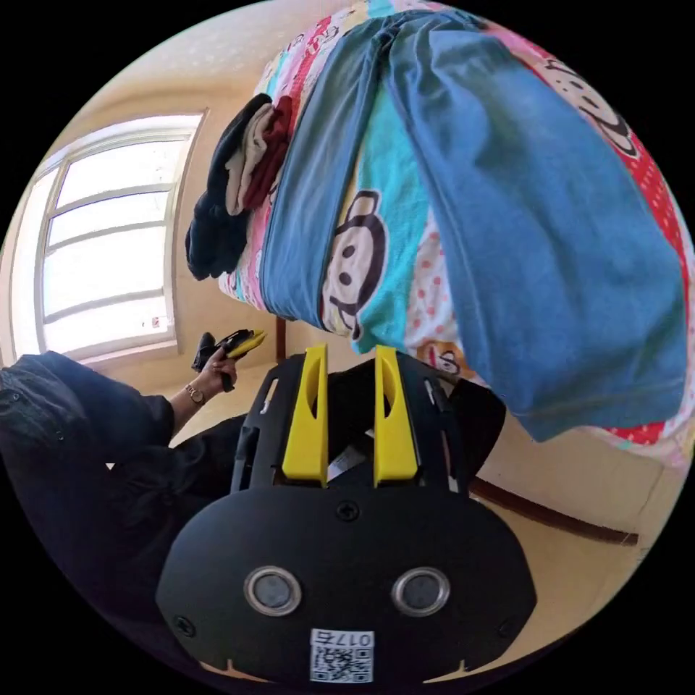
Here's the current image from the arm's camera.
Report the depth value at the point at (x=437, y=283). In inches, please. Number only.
5.9
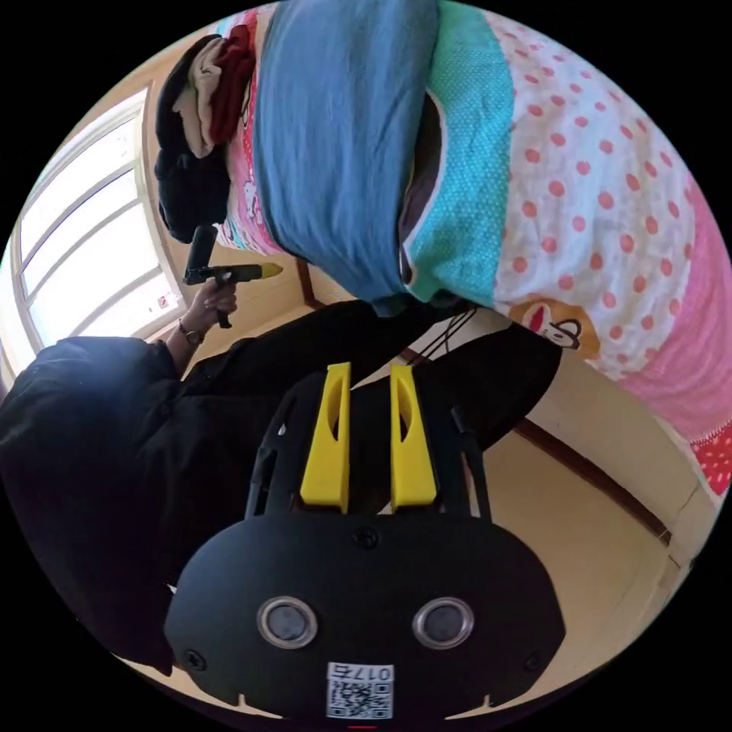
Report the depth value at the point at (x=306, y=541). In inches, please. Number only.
1.7
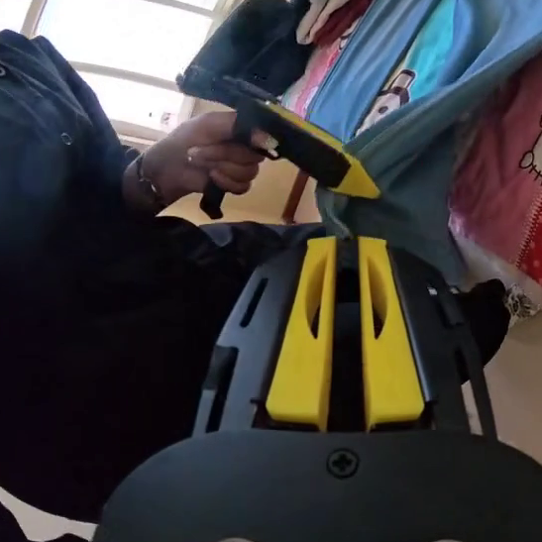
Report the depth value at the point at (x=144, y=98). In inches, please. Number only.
52.8
